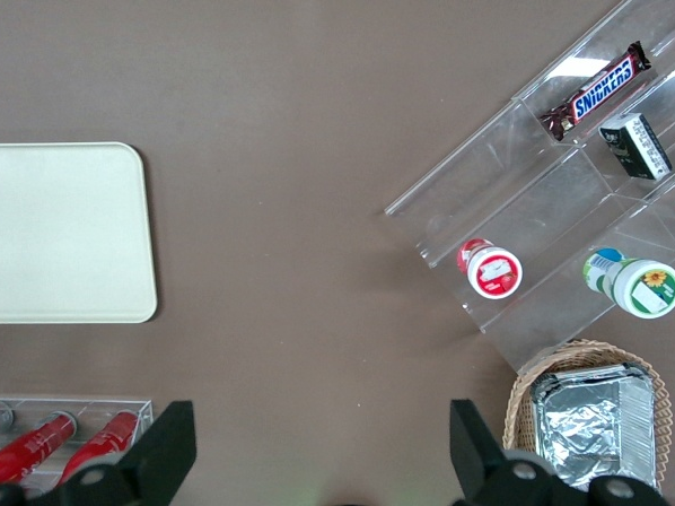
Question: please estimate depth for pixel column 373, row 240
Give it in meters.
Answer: ~0.609 m

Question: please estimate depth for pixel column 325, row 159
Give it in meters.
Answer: ~0.590 m

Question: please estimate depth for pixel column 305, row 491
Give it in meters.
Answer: ~0.697 m

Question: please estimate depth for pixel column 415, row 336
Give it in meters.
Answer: ~0.633 m

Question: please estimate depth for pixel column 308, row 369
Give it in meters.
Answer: ~0.655 m

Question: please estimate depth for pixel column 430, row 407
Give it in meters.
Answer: ~0.656 m

